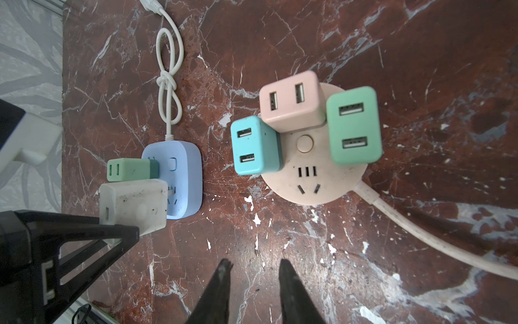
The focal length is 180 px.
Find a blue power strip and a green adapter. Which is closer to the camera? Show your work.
Blue power strip: pixel (177, 155), depth ≈ 23.5 cm
Green adapter: pixel (351, 106), depth ≈ 10.7 cm
Compare the depths: 10.7 < 23.5
Closer to the camera: green adapter
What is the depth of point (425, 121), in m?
0.146
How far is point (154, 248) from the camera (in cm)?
30.4
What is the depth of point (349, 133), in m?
0.104
